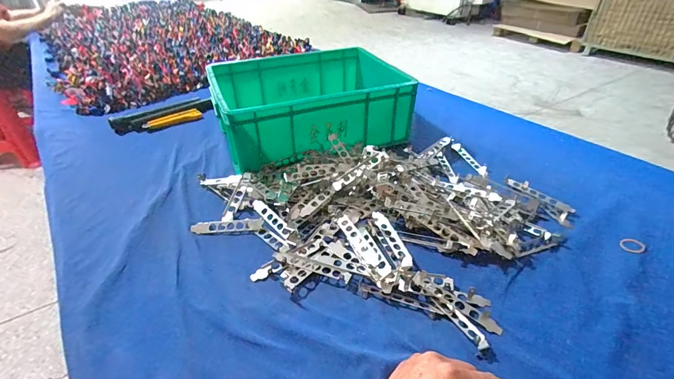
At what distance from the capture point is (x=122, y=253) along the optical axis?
1.808ft

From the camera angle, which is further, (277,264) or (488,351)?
(277,264)

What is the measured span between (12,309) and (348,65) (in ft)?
5.253

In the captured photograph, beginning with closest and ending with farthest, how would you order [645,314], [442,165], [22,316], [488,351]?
[488,351] → [645,314] → [442,165] → [22,316]

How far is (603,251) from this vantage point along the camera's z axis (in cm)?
53.4

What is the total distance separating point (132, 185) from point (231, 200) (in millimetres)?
225

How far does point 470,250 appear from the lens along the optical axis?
0.522 m

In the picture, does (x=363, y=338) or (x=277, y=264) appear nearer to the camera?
(x=363, y=338)

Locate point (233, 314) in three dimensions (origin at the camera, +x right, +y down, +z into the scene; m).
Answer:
(-0.134, 0.163, 0.461)

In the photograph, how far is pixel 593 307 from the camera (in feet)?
1.501

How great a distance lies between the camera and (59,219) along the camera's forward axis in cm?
61.7

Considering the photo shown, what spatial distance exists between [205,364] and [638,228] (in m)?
0.675

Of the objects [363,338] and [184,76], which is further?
[184,76]

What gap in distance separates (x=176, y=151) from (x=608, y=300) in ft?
2.736

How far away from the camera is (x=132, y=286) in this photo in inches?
19.43

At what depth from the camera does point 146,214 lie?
62.1cm

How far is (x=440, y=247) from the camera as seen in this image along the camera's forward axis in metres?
0.543

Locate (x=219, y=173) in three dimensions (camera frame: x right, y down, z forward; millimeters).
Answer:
(-245, -34, 737)

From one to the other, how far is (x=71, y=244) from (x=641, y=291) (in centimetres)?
83.9

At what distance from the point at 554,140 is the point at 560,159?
13.8 cm

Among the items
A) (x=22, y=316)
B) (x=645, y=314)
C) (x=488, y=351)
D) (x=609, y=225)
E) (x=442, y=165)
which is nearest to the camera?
(x=488, y=351)

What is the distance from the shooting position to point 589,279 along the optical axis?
494 millimetres

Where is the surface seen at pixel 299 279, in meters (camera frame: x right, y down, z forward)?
(-0.052, 0.124, 0.487)
